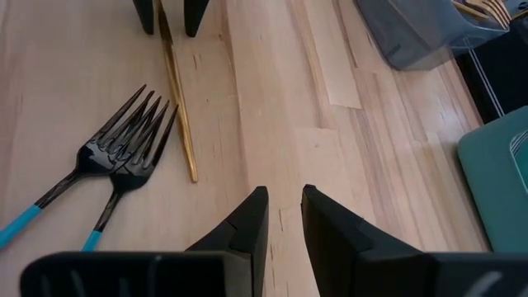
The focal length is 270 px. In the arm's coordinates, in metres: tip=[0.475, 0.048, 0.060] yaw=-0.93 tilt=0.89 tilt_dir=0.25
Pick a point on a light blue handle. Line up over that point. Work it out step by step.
Light blue handle: at (15, 227)
Spot straight below the gripper: (232, 223)
Error right in the image ≈ -0.102 m
Error up in the image ≈ -0.011 m
Image right, in the arm's axes = (cos(yaw), sin(yaw)) = (cos(-0.93), sin(-0.93)) = (0.598, -0.802)
Image up, in the arm's axes = (-sin(yaw), cos(yaw)) = (0.802, 0.598)
Move = error right · image right + error up · image up = -0.102 · (0.598, -0.802) + (-0.011) · (0.802, 0.598) = (-0.070, 0.075) m
Goal = tip + move = (0.475, 0.048) + (-0.070, 0.075) = (0.405, 0.123) m
Distance to move = √((-0.070)² + 0.075²) = 0.103 m
Lined up before the move (within 0.02 m)? 0.103 ≥ 0.02, so no
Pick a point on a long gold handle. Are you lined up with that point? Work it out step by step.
Long gold handle: at (171, 62)
Spot straight below the gripper: (232, 223)
Error right in the image ≈ -0.053 m
Error up in the image ≈ 0.106 m
Image right, in the arm's axes = (cos(yaw), sin(yaw)) = (cos(-0.93), sin(-0.93)) = (0.598, -0.802)
Image up, in the arm's axes = (-sin(yaw), cos(yaw)) = (0.802, 0.598)
Move = error right · image right + error up · image up = -0.053 · (0.598, -0.802) + 0.106 · (0.802, 0.598) = (0.053, 0.106) m
Goal = tip + move = (0.475, 0.048) + (0.053, 0.106) = (0.528, 0.154) m
Distance to move = √(0.053² + 0.106²) = 0.119 m
Lined up (within 0.02 m)? 0.119 ≥ 0.02, so no
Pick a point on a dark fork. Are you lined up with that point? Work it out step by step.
Dark fork: at (129, 177)
Spot straight below the gripper: (232, 223)
Error right in the image ≈ -0.062 m
Error up in the image ≈ 0.019 m
Image right, in the arm's axes = (cos(yaw), sin(yaw)) = (cos(-0.93), sin(-0.93)) = (0.598, -0.802)
Image up, in the arm's axes = (-sin(yaw), cos(yaw)) = (0.802, 0.598)
Move = error right · image right + error up · image up = -0.062 · (0.598, -0.802) + 0.019 · (0.802, 0.598) = (-0.022, 0.061) m
Goal = tip + move = (0.475, 0.048) + (-0.022, 0.061) = (0.453, 0.109) m
Distance to move = √((-0.022)² + 0.061²) = 0.065 m
Lined up (within 0.02 m)? 0.065 ≥ 0.02, so no
